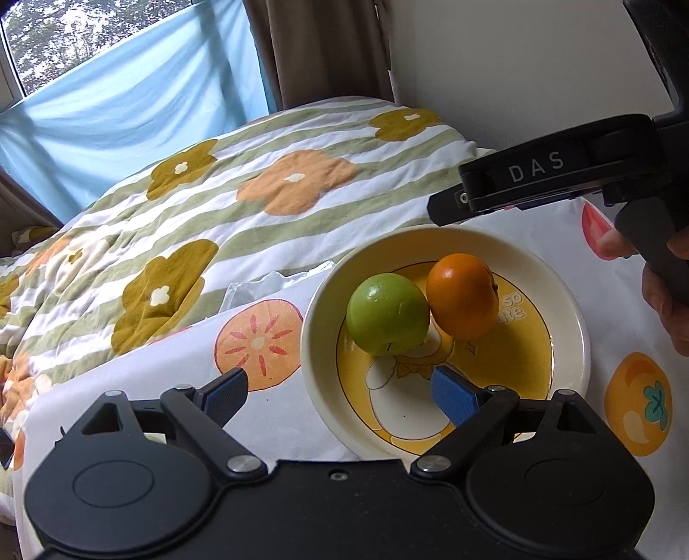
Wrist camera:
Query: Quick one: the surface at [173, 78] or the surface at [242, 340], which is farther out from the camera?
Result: surface at [173, 78]
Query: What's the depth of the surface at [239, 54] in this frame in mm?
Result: 1035
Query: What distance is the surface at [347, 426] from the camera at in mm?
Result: 176
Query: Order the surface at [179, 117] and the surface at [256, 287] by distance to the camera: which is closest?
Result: surface at [256, 287]
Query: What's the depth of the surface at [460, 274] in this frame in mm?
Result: 192
